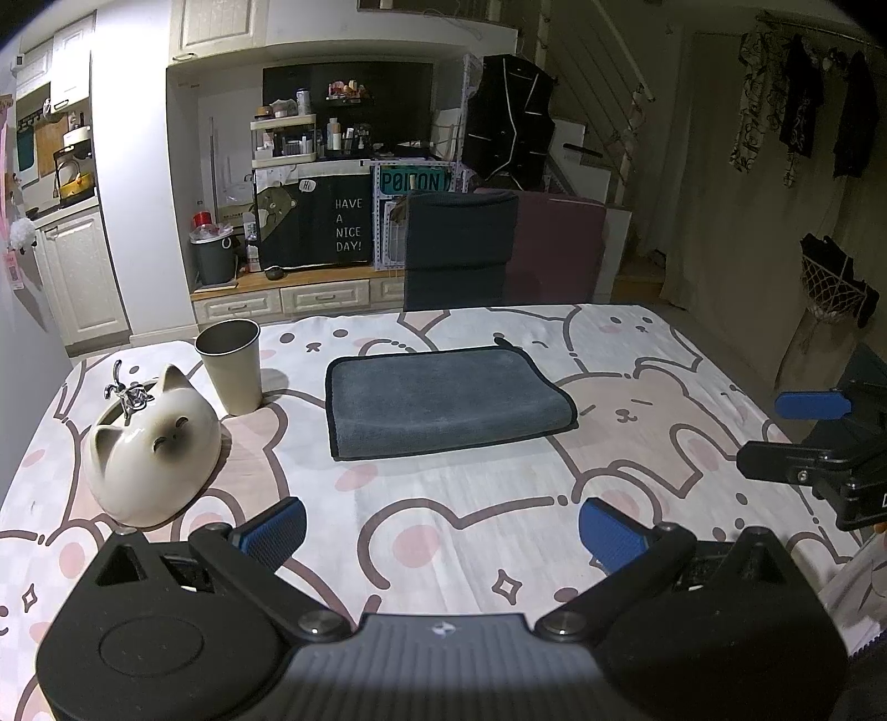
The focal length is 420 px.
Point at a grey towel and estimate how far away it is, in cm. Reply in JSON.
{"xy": [444, 402], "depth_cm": 52.3}
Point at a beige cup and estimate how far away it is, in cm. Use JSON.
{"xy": [230, 366], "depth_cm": 43.4}
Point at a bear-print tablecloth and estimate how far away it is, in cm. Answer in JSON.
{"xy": [638, 400], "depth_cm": 57.4}
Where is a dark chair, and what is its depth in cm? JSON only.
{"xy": [458, 250], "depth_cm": 127.6}
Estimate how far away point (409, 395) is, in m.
0.529
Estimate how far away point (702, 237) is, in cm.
236.0
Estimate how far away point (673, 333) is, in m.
0.757
